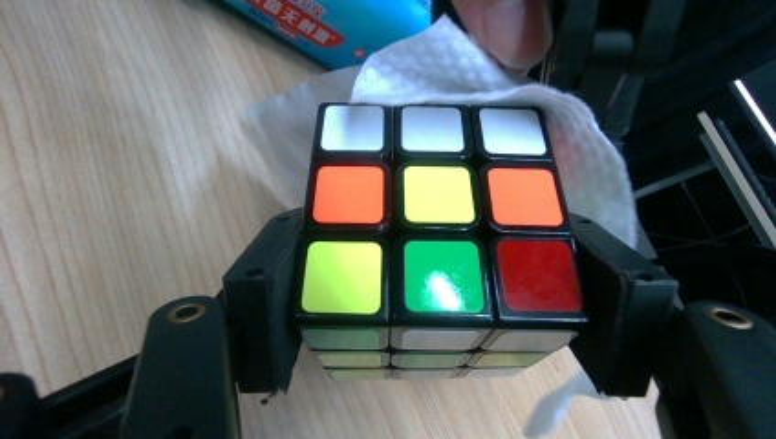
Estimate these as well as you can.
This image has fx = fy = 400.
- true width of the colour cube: 0.06 m
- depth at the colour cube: 0.08 m
